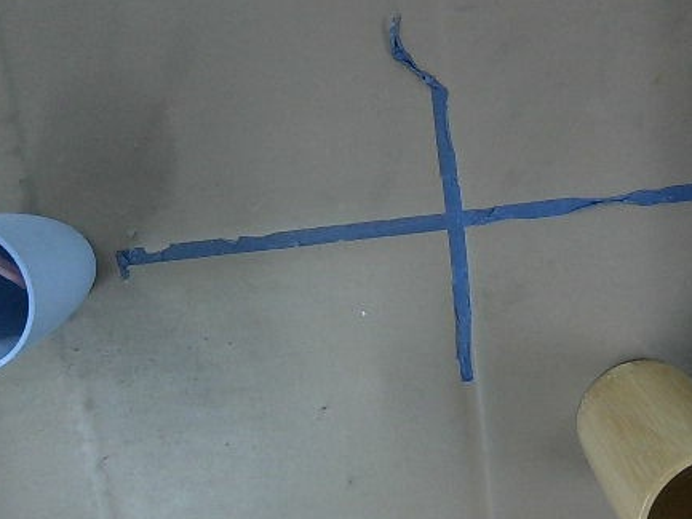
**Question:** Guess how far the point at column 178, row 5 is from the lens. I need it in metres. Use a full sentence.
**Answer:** The camera sees the point at column 178, row 5 at a depth of 0.435 metres.

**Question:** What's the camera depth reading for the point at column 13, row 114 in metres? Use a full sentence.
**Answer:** The distance from the camera to the point at column 13, row 114 is 0.456 metres.

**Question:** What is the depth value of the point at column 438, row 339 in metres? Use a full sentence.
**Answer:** Relative to the camera, the point at column 438, row 339 sits at a depth of 0.453 metres.

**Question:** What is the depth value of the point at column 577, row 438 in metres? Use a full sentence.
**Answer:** From the lens, the point at column 577, row 438 is about 0.454 metres away.

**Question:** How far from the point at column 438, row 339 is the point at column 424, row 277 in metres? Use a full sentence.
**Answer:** The real-world distance between the point at column 424, row 277 and the point at column 438, row 339 is approximately 0.040 metres.

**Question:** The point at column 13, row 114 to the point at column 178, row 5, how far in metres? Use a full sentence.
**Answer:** The distance of the point at column 13, row 114 from the point at column 178, row 5 is about 0.119 metres.

